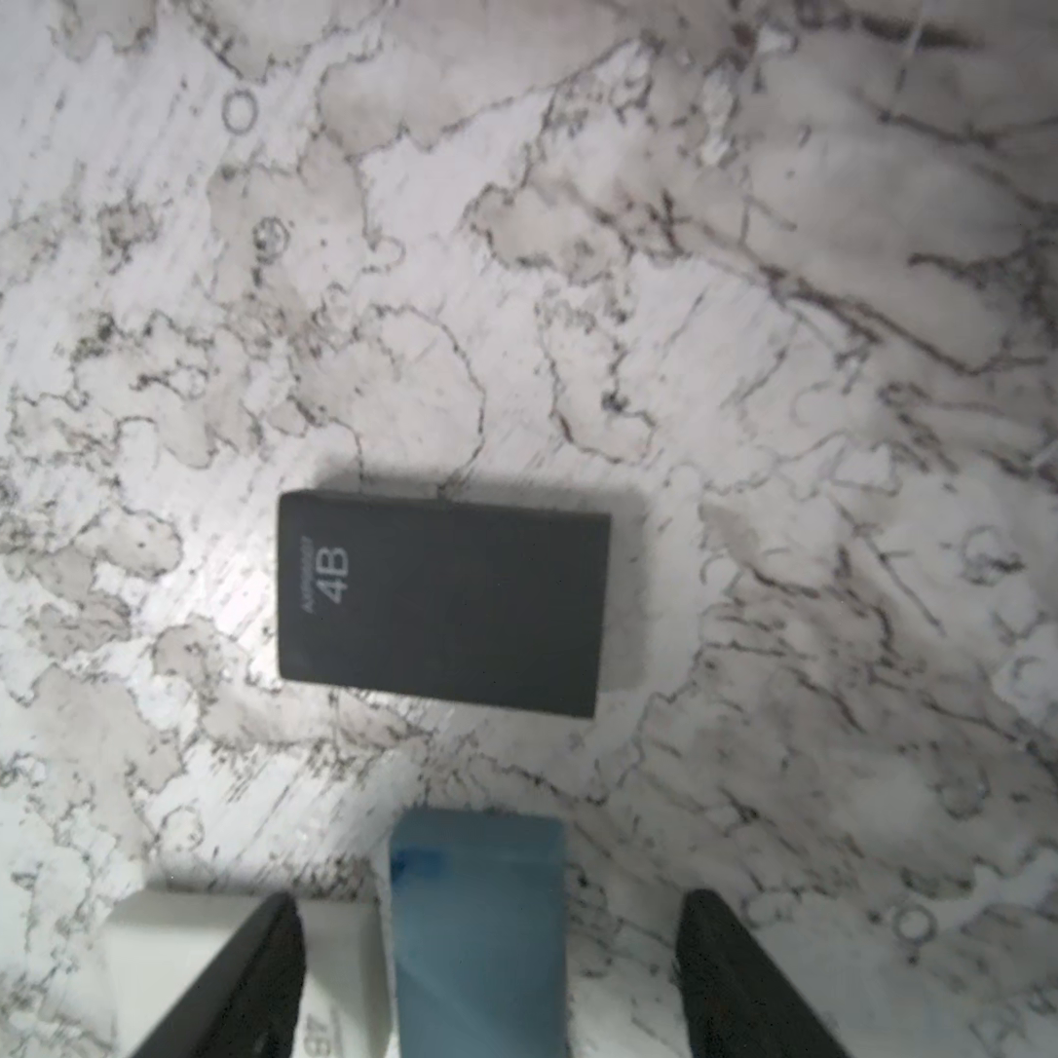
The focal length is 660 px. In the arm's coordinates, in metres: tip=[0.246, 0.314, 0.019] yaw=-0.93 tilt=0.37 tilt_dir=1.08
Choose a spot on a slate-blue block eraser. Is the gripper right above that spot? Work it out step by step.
Slate-blue block eraser: pixel (474, 866)
Where the gripper would land: (498, 940)
Error right in the image ≈ -0.003 m
Error up in the image ≈ 0.011 m
Image right, in the arm's axes = (cos(yaw), sin(yaw)) = (cos(-0.93), sin(-0.93)) = (0.598, -0.802)
Image up, in the arm's axes = (-sin(yaw), cos(yaw)) = (0.802, 0.598)
Move = error right · image right + error up · image up = -0.003 · (0.598, -0.802) + 0.011 · (0.802, 0.598) = (0.007, 0.009) m
Goal = tip + move = (0.246, 0.314) + (0.007, 0.009) = (0.253, 0.323) m
Length of the move = √(0.007² + 0.009²) = 0.011 m
Lined up (within 0.02 m)? 0.011 < 0.02, so yes
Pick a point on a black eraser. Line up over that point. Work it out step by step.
Black eraser: pixel (435, 598)
Where the gripper would land: (498, 940)
Error right in the image ≈ -0.008 m
Error up in the image ≈ 0.047 m
Image right, in the arm's axes = (cos(yaw), sin(yaw)) = (cos(-0.93), sin(-0.93)) = (0.598, -0.802)
Image up, in the arm's axes = (-sin(yaw), cos(yaw)) = (0.802, 0.598)
Move = error right · image right + error up · image up = -0.008 · (0.598, -0.802) + 0.047 · (0.802, 0.598) = (0.033, 0.035) m
Goal = tip + move = (0.246, 0.314) + (0.033, 0.035) = (0.279, 0.349) m
Length of the move = √(0.033² + 0.035²) = 0.048 m
Lined up already (within 0.02 m)? 0.048 ≥ 0.02, so no
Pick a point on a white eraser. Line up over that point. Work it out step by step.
White eraser: pixel (170, 931)
Where the gripper would land: (498, 940)
Error right in the image ≈ -0.053 m
Error up in the image ≈ -0.006 m
Image right, in the arm's axes = (cos(yaw), sin(yaw)) = (cos(-0.93), sin(-0.93)) = (0.598, -0.802)
Image up, in the arm's axes = (-sin(yaw), cos(yaw)) = (0.802, 0.598)
Move = error right · image right + error up · image up = -0.053 · (0.598, -0.802) + (-0.006) · (0.802, 0.598) = (-0.037, 0.039) m
Goal = tip + move = (0.246, 0.314) + (-0.037, 0.039) = (0.209, 0.353) m
Length of the move = √((-0.037)² + 0.039²) = 0.054 m
Lined up already (within 0.02 m)? 0.054 ≥ 0.02, so no
